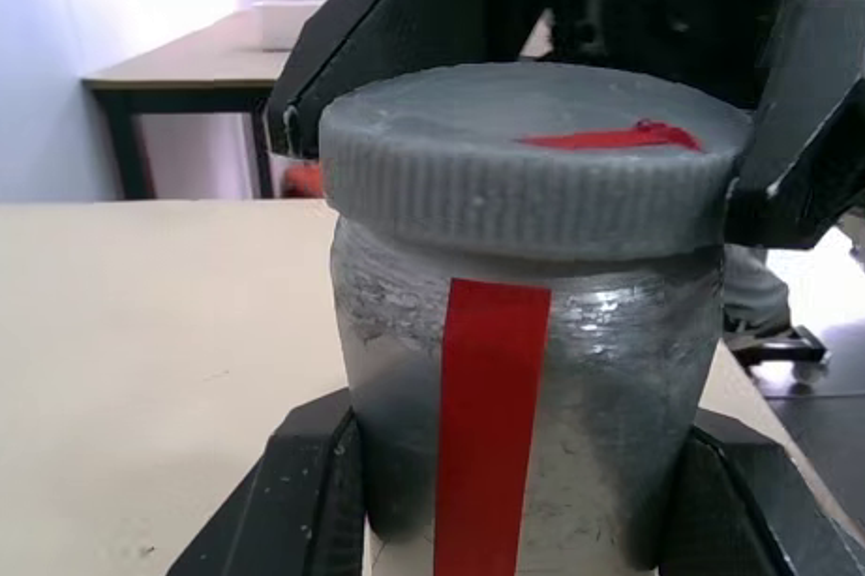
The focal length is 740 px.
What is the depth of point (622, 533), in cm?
8.3
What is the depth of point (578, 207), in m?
0.06
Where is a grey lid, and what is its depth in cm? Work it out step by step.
Position in the image: (430, 162)
Edge pixels: (321, 142), (731, 176)
Span in the image = sqrt((731 - 321)**2 + (176 - 142)**2) = 411 px
True span ~ 3.8 cm
Distance from the camera = focal length * true span / span in the image = 740 * 3.8 / 411 = 6.8 cm
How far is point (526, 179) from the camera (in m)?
0.06
